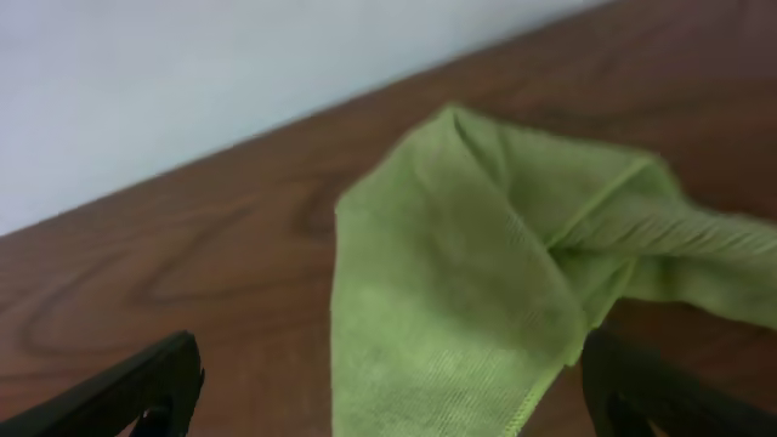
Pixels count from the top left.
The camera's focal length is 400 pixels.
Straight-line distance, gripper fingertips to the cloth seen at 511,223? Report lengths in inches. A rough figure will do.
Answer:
4
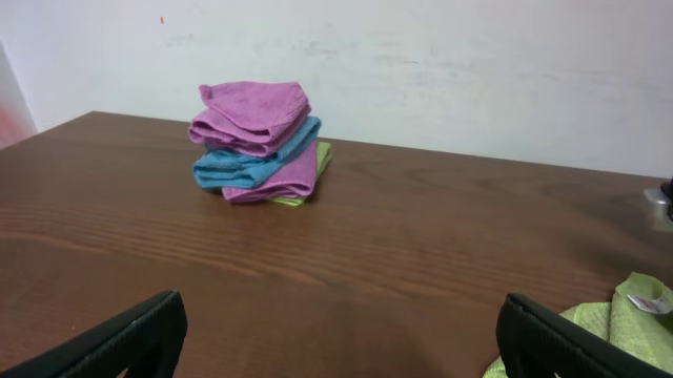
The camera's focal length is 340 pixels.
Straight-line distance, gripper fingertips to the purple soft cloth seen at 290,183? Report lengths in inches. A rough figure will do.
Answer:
13
